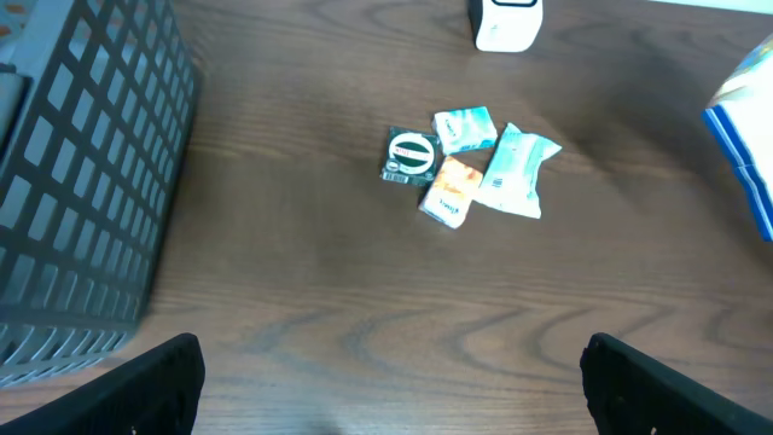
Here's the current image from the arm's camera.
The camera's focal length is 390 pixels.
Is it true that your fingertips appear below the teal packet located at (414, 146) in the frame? yes
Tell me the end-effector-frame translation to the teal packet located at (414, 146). right by 1.2in, down by 2.4in, forward by 15.8in
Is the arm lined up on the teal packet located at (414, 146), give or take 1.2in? no
